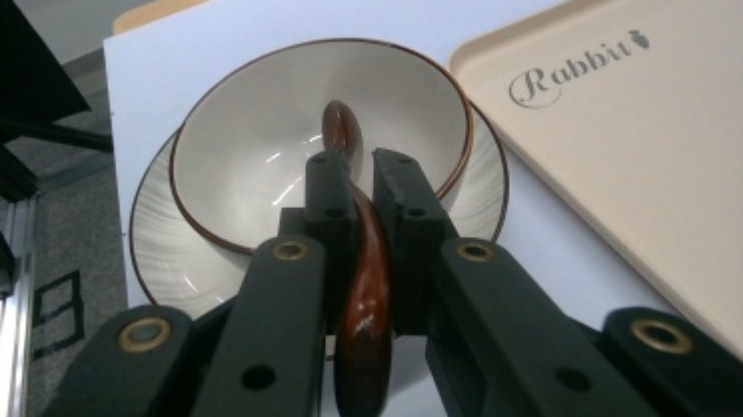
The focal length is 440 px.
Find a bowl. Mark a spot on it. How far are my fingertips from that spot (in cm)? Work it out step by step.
Where the fingertips would meet: pixel (348, 178), depth ≈ 10.8 cm
Bowl: pixel (248, 140), depth ≈ 21.4 cm
Ahead = object depth − fingertip depth = 21.4 − 10.8 = 10.6 cm
Right of the fingertips ≈ -4.5 cm
Down from the fingertips ≈ -2.4 cm
Distance = √(ahead² + right² + down²) = √(10.6² + (-4.5)² + (-2.4)²) = 11.8 cm
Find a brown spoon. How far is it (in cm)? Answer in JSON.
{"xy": [362, 332], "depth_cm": 7.8}
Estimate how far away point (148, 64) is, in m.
0.364
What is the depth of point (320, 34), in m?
0.344
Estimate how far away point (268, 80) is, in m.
0.206
